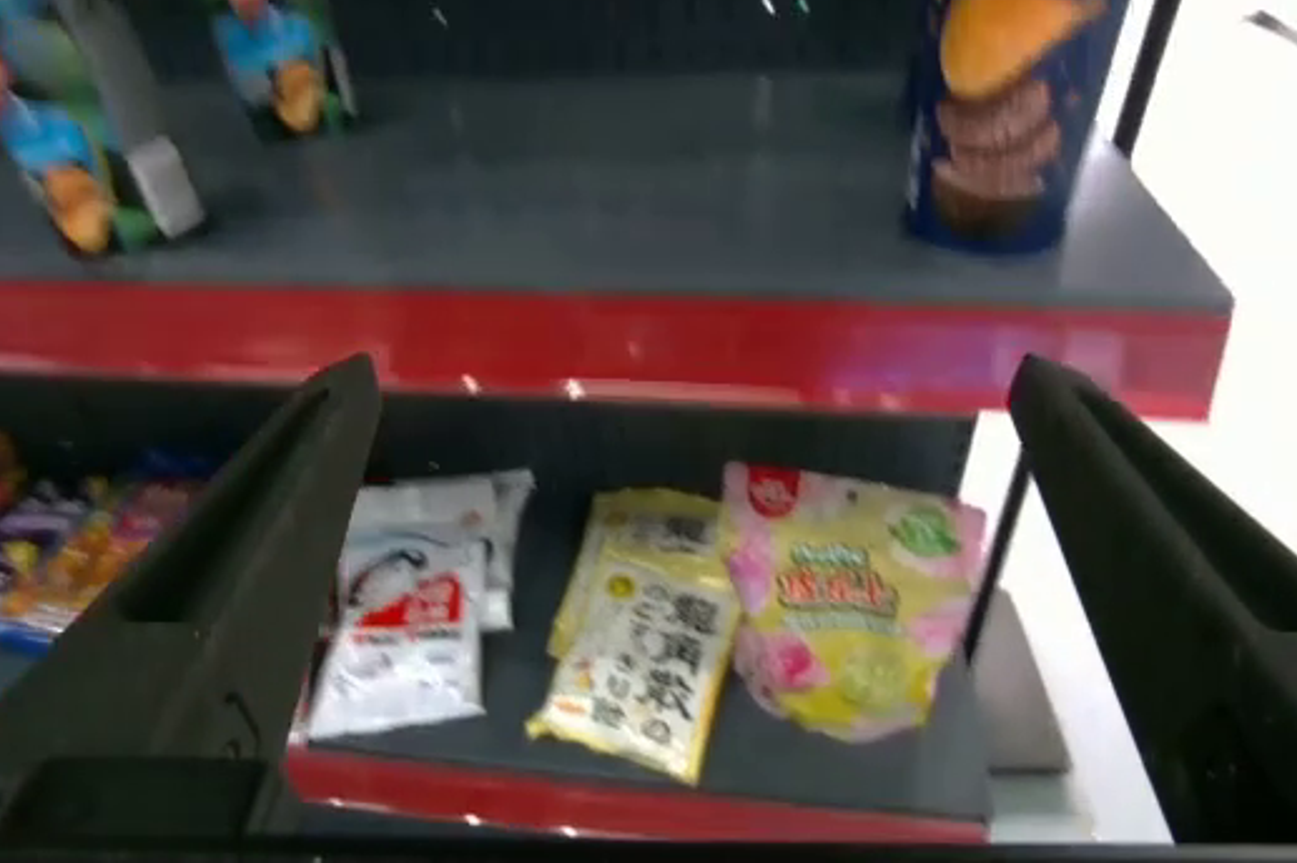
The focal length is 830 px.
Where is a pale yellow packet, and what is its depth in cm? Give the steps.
Pixel: (638, 676)
Edge pixels: (573, 640), (720, 684)
Size in pixels = sqrt((720 - 573)^2 + (684 - 640)^2) = 153 px
True size: about 12.1 cm
Distance = focal length * true size / size in pixels = 830 * 12.1 / 153 = 65.6 cm
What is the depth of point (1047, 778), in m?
1.12
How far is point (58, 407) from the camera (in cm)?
87.2
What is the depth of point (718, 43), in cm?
55.5
